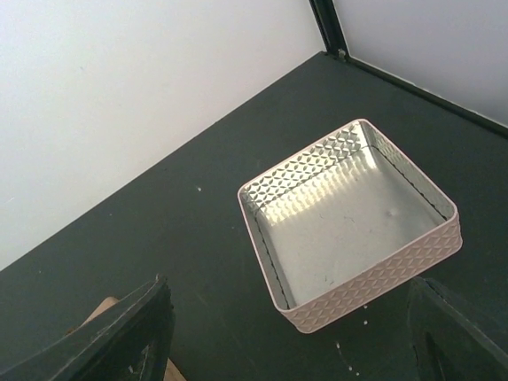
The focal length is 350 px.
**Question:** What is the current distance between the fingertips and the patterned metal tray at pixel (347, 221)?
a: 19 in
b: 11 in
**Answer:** b: 11 in

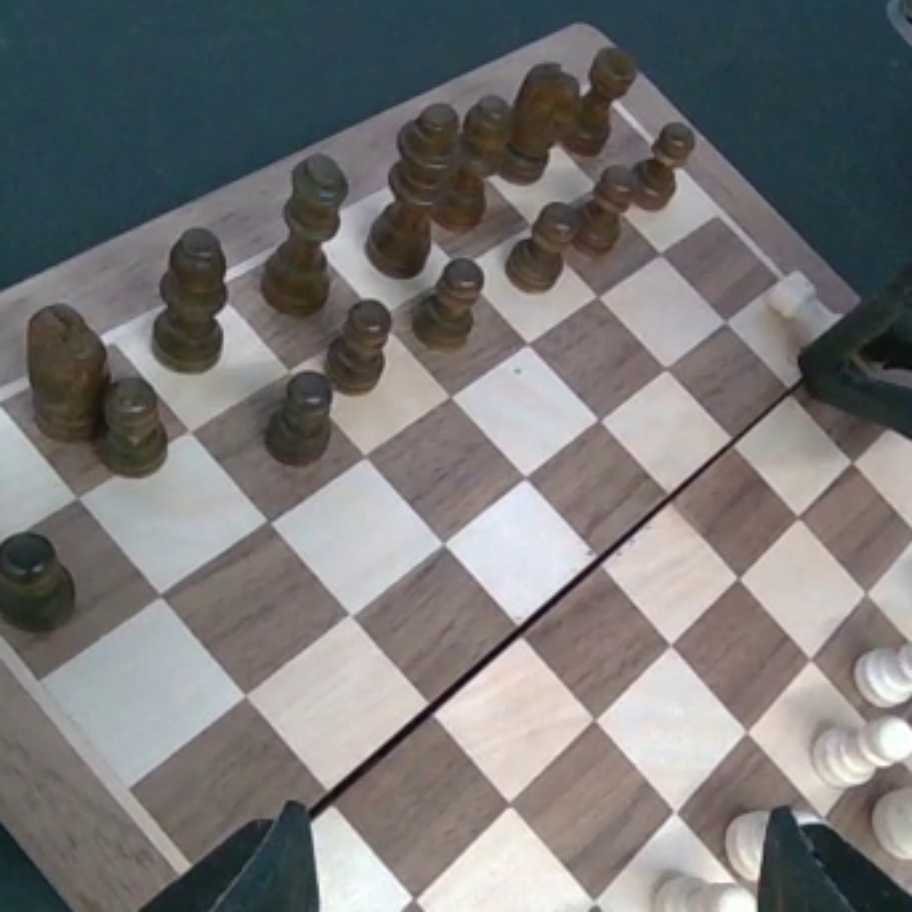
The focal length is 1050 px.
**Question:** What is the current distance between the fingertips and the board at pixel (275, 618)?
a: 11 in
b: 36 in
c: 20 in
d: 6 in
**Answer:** d: 6 in

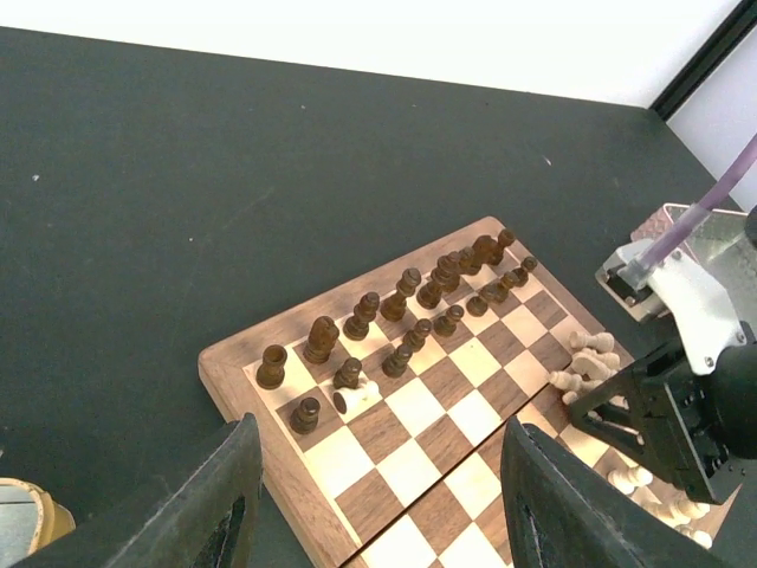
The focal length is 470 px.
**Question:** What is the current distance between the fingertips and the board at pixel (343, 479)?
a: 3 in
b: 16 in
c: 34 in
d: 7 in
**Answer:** d: 7 in

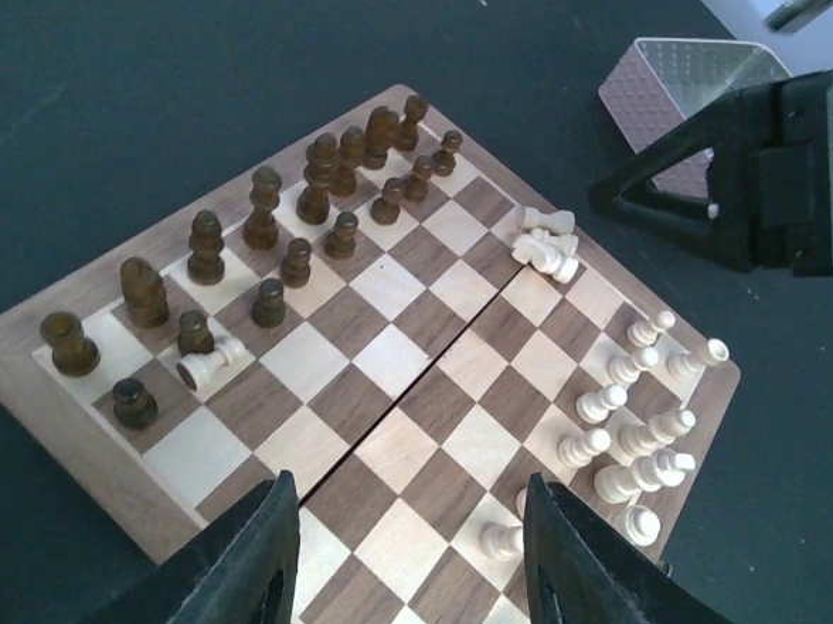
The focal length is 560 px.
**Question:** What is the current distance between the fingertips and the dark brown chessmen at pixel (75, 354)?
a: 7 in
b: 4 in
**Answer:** a: 7 in

